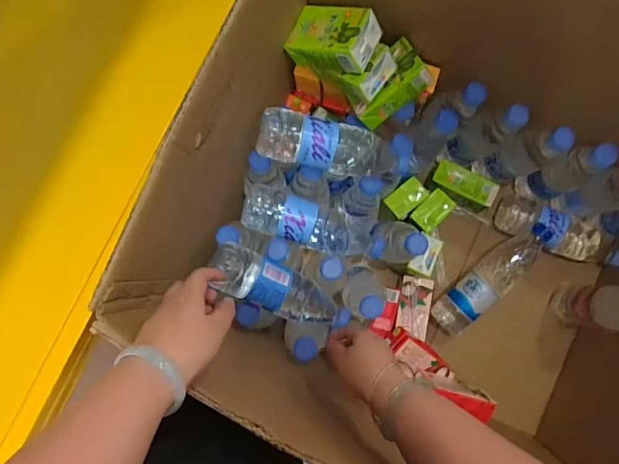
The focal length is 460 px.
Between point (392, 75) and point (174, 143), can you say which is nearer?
point (174, 143)

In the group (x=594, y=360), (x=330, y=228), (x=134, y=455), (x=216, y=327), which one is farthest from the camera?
(x=594, y=360)

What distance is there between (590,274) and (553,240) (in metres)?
0.14

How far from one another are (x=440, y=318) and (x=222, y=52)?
596mm

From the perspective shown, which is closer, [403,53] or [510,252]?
[403,53]

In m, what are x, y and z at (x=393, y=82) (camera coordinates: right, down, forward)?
(0.110, -0.196, 0.607)

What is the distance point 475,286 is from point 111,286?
573 mm

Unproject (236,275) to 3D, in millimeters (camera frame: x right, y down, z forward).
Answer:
(-94, 56, 597)

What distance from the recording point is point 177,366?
0.34 metres

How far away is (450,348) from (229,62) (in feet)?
2.28

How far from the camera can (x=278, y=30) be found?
57.0 centimetres

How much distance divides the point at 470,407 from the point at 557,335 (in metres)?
0.23

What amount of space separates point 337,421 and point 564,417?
493mm

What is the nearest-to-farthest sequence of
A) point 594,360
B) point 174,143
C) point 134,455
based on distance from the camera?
point 134,455, point 174,143, point 594,360

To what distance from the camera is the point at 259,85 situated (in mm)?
589

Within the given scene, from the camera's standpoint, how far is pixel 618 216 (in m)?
0.73

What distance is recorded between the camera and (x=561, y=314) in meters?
0.81

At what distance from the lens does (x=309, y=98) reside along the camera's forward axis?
0.76m

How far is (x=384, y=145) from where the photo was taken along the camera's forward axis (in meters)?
0.68

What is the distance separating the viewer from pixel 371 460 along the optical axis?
1.410 feet

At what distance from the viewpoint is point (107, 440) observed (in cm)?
27.1

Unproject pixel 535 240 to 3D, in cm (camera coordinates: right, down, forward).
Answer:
(36.4, 1.4, 74.7)
